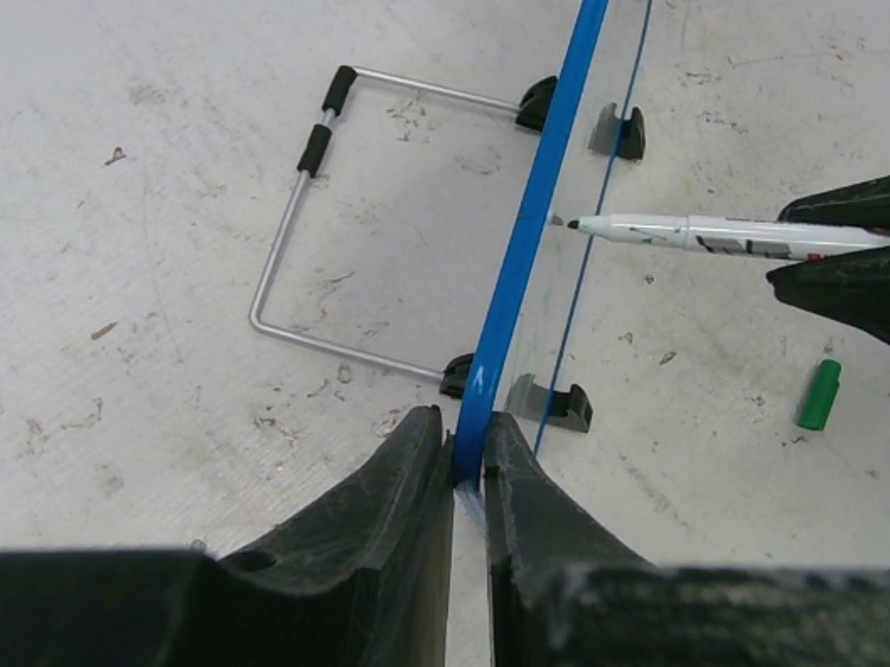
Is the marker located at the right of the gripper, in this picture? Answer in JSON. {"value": true}
